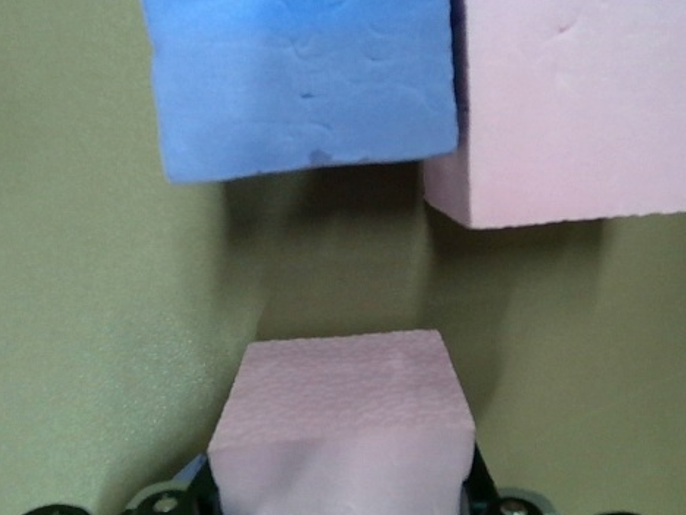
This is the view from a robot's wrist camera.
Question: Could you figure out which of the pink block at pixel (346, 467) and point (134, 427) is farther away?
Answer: point (134, 427)

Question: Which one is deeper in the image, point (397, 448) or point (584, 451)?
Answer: point (584, 451)

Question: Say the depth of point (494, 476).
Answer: roughly 19.6 cm

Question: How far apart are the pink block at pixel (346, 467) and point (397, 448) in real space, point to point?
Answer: roughly 1.2 cm

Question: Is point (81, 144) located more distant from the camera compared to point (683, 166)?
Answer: yes

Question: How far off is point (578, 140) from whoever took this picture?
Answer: roughly 11.5 cm

